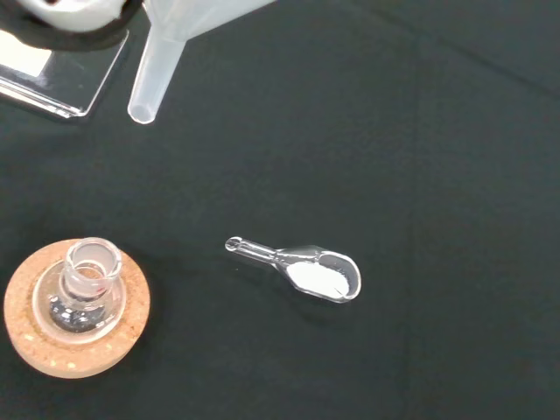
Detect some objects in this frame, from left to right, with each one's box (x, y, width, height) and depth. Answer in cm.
- clear plastic tray: [0, 31, 129, 88], 40.0 cm
- clear glass flask: [32, 238, 94, 106], 27.9 cm
- glass weighing scoop: [225, 237, 136, 67], 39.8 cm
- white powder: [287, 262, 62, 36], 39.9 cm

